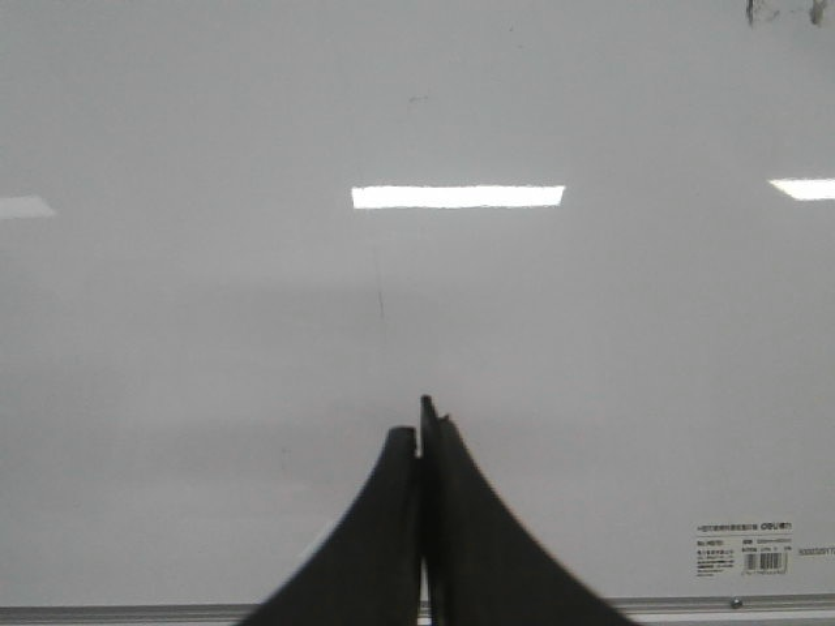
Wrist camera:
Where's the sticker at (752, 548) relative to the claw, left or right?
right
In the wrist camera, up or down from the end effector centerline, how far is the sticker at (752, 548) (centimetres)? Leave out the unit. Count up as positive.
-17.1
Is the gripper going to be short of the sticker at (752, 548) even after moving 10 cm in the direction it points? Reply YES or NO.
YES.
